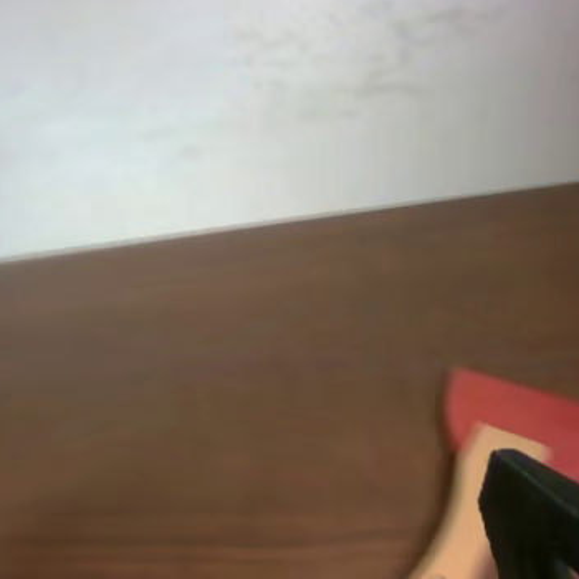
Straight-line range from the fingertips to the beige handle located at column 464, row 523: 21.4 centimeters.
